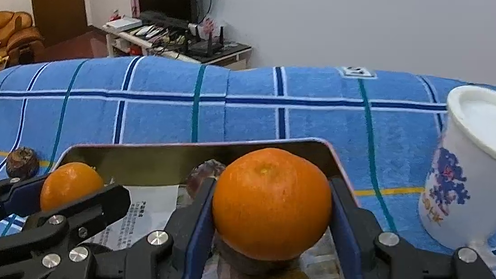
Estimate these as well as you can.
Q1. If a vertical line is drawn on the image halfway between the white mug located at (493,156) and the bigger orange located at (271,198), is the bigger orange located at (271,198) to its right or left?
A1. left

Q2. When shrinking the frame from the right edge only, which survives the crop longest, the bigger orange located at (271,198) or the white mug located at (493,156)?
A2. the bigger orange

